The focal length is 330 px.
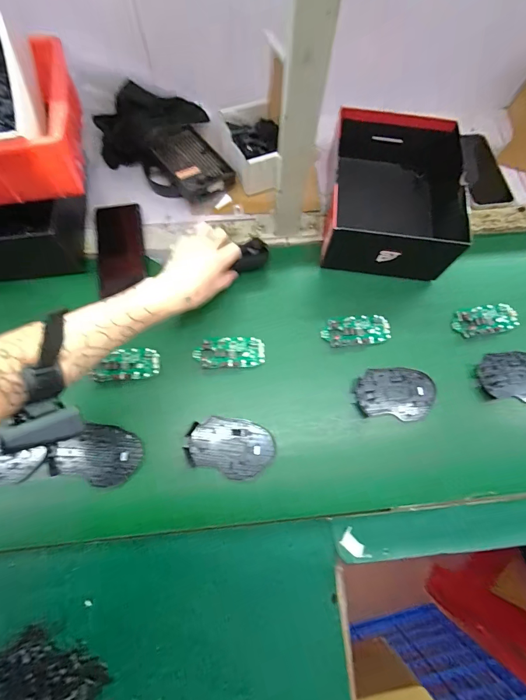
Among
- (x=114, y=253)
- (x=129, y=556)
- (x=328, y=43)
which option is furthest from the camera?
(x=114, y=253)

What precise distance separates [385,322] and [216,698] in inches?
19.73

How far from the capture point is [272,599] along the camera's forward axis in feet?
1.27

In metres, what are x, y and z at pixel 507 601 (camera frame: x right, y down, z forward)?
(0.628, 0.649, 0.846)

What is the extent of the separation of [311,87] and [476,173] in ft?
1.40

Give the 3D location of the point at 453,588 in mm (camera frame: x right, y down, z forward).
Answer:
(564, 708, 974)

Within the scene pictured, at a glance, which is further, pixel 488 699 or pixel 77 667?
pixel 488 699

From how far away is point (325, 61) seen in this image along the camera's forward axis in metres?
0.31

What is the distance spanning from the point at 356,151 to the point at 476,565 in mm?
1152

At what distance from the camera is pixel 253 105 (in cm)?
54.2

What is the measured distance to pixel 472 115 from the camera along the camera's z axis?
2.124ft

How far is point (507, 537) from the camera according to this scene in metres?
0.41

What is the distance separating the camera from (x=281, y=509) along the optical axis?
0.42 meters

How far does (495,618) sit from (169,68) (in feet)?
5.00

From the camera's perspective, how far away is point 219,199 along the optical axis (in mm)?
547

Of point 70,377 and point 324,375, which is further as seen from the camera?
point 324,375

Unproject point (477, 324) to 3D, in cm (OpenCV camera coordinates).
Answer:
(32.6, -3.9, 50.0)

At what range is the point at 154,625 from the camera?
0.38m

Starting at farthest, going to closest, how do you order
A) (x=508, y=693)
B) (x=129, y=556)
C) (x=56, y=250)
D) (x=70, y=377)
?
(x=508, y=693) → (x=56, y=250) → (x=129, y=556) → (x=70, y=377)

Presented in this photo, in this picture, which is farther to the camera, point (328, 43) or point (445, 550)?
point (445, 550)

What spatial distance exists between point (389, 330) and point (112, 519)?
45.6cm

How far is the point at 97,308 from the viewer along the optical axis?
375 mm

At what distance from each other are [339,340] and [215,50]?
0.70m
